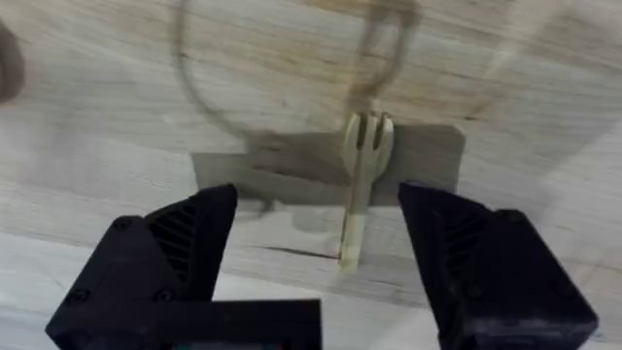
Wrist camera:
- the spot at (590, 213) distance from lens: 0.21 meters
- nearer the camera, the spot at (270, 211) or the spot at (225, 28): the spot at (225, 28)
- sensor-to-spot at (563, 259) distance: 0.23 meters
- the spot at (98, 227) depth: 0.23 meters
